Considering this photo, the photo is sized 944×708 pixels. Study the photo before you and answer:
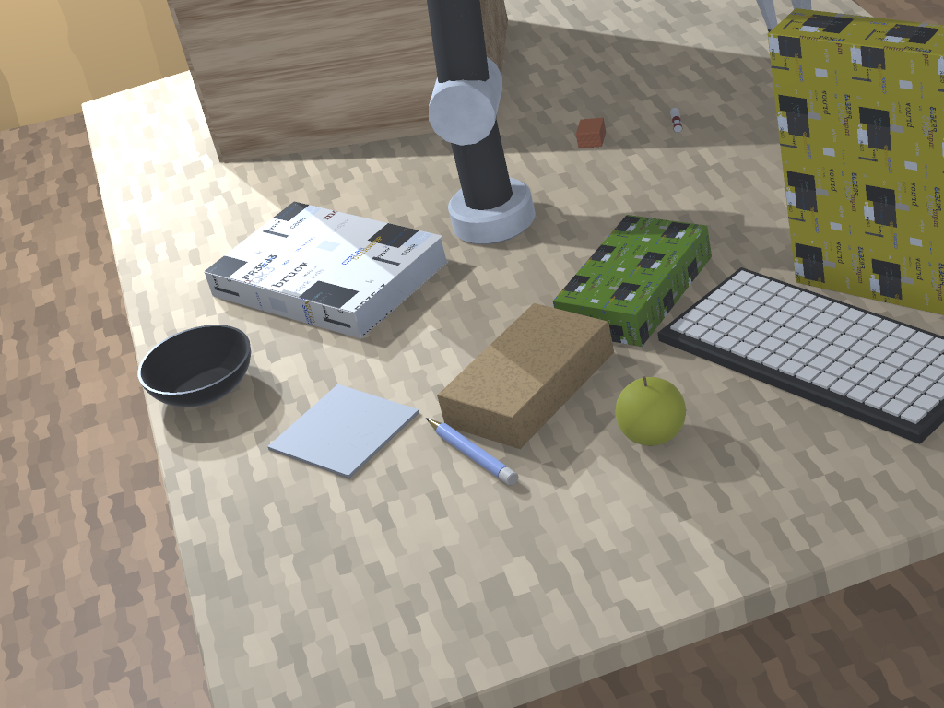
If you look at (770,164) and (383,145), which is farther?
(383,145)

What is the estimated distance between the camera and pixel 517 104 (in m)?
2.17

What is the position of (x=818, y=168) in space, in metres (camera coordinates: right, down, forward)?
(0.327, -0.176, 1.634)

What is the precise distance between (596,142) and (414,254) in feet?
1.01

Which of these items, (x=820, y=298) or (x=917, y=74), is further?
(x=820, y=298)

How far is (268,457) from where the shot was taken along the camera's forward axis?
167.8 cm

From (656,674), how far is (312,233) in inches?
31.69

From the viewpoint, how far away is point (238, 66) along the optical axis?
6.967 feet

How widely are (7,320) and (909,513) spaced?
2393 millimetres

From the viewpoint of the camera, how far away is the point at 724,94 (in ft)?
6.84

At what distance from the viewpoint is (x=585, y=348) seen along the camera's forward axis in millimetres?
1659

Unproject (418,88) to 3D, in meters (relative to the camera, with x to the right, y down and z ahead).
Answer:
(-0.066, -0.326, 2.125)

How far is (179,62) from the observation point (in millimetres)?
4130

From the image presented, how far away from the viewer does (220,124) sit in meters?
2.17

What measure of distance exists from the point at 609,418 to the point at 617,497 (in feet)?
0.38

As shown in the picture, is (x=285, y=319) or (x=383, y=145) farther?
(x=383, y=145)

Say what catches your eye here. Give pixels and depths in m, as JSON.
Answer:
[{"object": "block", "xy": [591, 133], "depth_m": 2.034}, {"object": "marker", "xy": [475, 453], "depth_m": 1.598}]

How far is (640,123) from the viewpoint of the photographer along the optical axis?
2071 mm
